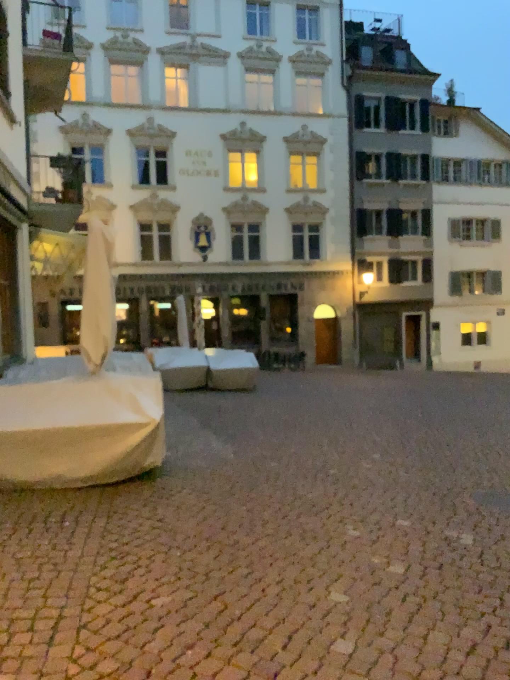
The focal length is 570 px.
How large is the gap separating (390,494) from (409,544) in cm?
114

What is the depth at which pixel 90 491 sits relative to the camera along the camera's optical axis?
4723 mm

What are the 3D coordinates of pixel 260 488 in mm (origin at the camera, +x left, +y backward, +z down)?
(-55, -4906, 1343)

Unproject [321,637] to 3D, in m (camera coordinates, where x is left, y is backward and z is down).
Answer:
(-0.30, -2.56, 1.37)

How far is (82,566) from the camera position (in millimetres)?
3293

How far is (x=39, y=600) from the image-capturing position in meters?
2.89

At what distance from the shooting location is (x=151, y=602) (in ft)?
9.38

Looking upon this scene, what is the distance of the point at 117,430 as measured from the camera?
16.3 ft

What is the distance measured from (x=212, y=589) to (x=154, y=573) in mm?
389

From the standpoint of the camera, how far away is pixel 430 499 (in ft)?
15.7

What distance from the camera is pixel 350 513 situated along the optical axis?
439 centimetres

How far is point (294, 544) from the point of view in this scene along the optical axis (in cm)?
370

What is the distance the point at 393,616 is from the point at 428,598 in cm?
32

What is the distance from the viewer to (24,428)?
4.75 meters

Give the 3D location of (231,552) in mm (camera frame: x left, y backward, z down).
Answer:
(141, -3529, 1360)
